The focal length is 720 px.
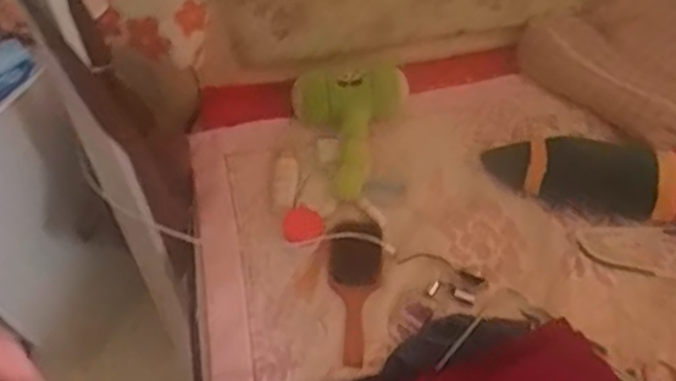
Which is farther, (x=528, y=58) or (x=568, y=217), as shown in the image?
(x=528, y=58)

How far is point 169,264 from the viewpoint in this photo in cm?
120.8

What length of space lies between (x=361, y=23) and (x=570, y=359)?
64.0 cm

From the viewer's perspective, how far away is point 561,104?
1255mm

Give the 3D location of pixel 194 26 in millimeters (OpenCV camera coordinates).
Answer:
(-219, -250, 1100)

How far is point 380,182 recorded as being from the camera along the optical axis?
1.154 meters

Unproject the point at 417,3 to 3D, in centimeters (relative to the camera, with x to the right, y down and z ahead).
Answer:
(13.0, -30.5, 117.5)

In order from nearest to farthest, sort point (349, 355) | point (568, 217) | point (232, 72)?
point (349, 355), point (568, 217), point (232, 72)

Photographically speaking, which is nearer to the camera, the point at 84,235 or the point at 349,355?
the point at 349,355

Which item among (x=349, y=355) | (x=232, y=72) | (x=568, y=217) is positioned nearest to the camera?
(x=349, y=355)

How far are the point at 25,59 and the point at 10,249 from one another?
0.482 meters

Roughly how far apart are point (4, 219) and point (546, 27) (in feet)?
3.229

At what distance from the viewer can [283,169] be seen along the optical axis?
116.7 cm

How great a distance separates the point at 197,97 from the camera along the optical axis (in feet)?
4.074

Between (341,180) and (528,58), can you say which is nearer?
(341,180)

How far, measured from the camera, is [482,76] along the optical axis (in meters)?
1.273

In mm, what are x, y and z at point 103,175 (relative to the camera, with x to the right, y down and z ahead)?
(-335, -22, 1029)

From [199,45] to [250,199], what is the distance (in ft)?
0.836

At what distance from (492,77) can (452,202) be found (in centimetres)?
27.0

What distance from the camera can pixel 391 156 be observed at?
1.186m

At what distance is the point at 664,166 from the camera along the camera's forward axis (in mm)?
1067

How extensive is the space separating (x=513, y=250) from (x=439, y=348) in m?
0.206

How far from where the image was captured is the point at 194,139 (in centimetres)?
121.9
